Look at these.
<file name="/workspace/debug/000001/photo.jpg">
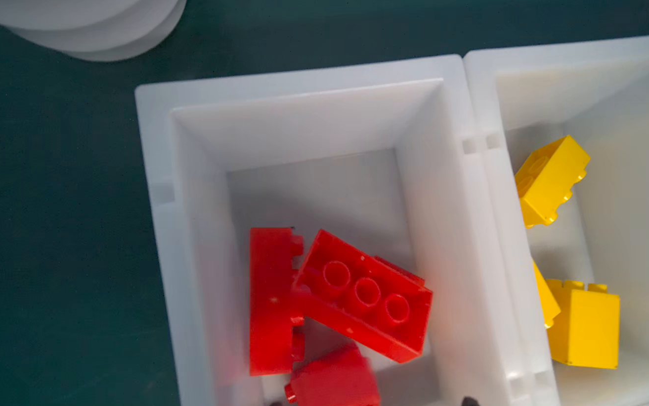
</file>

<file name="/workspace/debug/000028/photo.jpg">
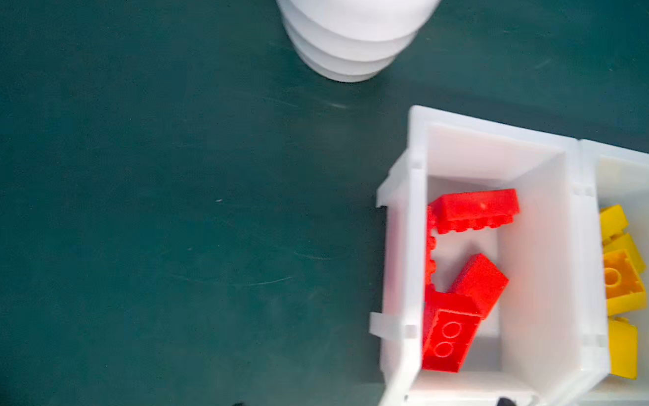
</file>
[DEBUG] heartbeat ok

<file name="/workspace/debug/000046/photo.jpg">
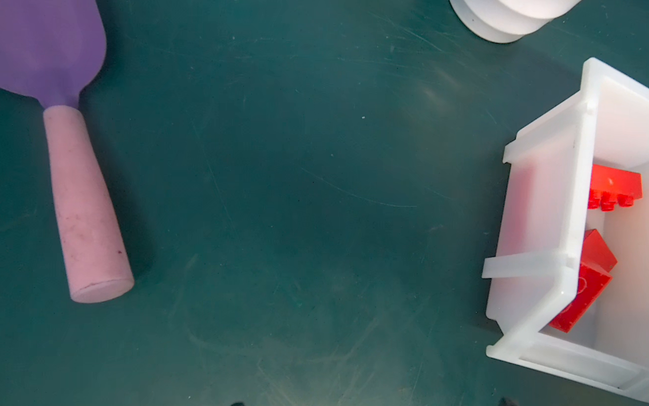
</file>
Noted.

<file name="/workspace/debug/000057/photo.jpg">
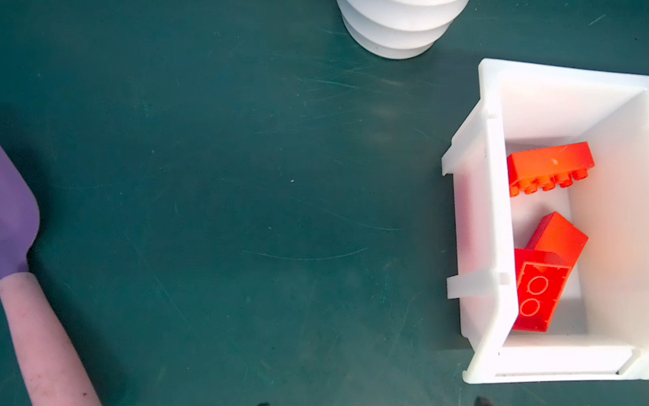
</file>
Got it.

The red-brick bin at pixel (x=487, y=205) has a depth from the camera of 17.4 centimetres.
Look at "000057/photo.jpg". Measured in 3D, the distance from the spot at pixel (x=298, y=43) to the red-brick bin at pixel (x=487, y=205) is 20.0 centimetres.
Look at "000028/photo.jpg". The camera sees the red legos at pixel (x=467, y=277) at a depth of 23.7 centimetres.
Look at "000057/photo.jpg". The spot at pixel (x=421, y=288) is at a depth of 23.3 centimetres.
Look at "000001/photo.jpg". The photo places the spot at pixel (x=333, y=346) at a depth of 18.5 centimetres.
